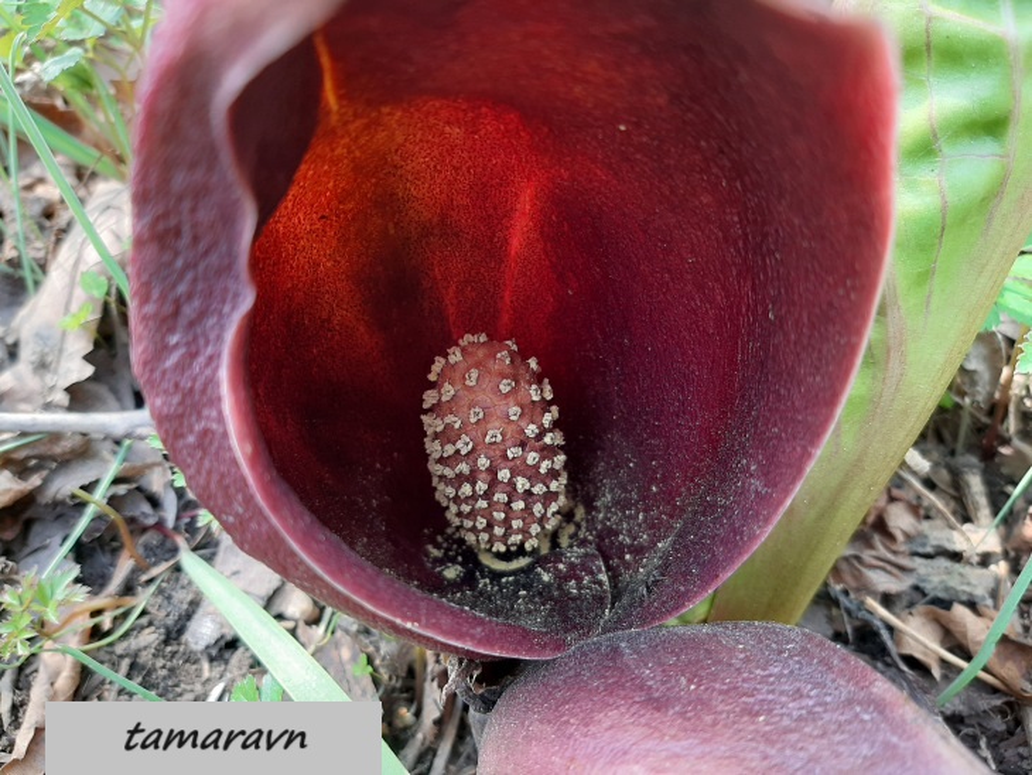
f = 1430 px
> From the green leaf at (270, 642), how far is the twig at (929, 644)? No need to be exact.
Best guess: 0.08 m.
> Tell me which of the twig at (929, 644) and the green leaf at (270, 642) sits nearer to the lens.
The green leaf.
